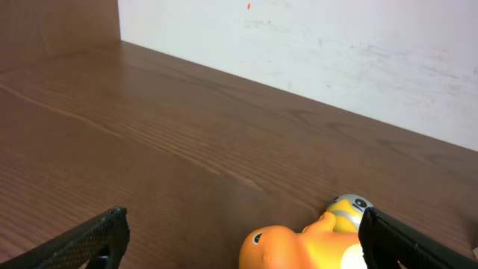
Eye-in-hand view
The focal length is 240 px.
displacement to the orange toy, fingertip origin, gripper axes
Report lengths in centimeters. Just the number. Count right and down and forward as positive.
[+6.9, +10.9, +7.4]
